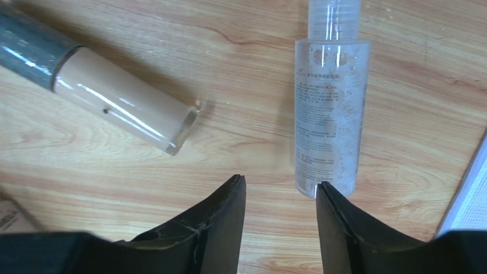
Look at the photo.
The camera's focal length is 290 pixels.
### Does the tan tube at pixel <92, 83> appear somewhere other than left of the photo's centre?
no

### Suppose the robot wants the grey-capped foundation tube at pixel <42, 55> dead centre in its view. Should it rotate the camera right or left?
left

